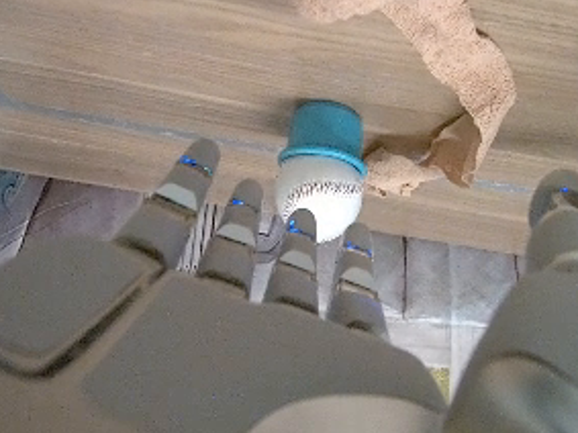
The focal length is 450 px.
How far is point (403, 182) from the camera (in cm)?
43.9
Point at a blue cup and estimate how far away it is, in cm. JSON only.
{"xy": [325, 133], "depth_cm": 35.3}
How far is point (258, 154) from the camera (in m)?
0.492
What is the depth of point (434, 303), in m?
0.719
